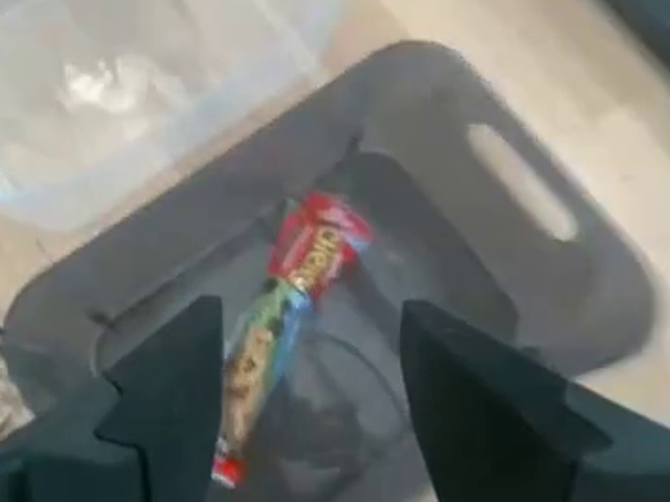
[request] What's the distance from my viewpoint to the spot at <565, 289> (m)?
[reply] Roughly 0.262 metres.
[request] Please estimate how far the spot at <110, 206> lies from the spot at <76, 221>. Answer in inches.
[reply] Around 0.7 inches.
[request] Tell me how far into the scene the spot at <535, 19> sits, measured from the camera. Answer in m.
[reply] It's about 0.348 metres away.
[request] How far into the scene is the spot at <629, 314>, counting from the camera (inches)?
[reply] The spot at <629, 314> sits about 9.2 inches away.
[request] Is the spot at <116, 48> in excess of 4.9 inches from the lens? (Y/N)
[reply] Y
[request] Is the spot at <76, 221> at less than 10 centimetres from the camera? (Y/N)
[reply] N
